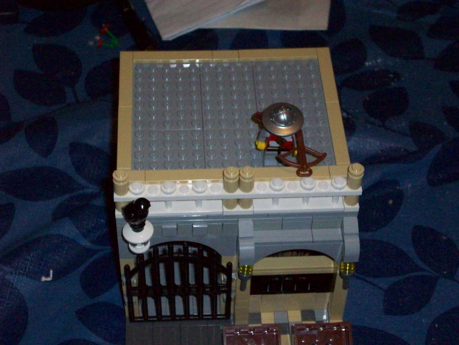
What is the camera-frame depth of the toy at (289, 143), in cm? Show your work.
Opposite edges: (266, 107), (307, 177)
Real size across the view ≈ 4.3 cm
Size in the image = √((307 - 266)² + (177 - 107)²) = 81 px
Focal length ≈ 1020 px
Distance = focal length × real size / size in the image = 1020 × 4.3 / 81 = 54.1 cm
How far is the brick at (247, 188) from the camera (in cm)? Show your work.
Opposite edges: (247, 166), (245, 209)
Real size across the view ≈ 2.2 cm
Size in the image = √((247 - 245)² + (209 - 166)²) = 43 px
Distance = focal length × real size / size in the image = 1020 × 2.2 / 43 = 52.2 cm
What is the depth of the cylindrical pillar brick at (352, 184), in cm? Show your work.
Opposite edges: (357, 162), (351, 206)
Real size across the view ≈ 2.3 cm
Size in the image = √((357 - 351)² + (206 - 162)²) = 44 px
Distance = focal length × real size / size in the image = 1020 × 2.3 / 44 = 53.3 cm
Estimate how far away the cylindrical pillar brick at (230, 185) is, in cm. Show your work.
Opposite edges: (231, 166), (230, 209)
Real size across the view ≈ 2.2 cm
Size in the image = √((231 - 230)² + (209 - 166)²) = 43 px
Distance = focal length × real size / size in the image = 1020 × 2.2 / 43 = 52.2 cm
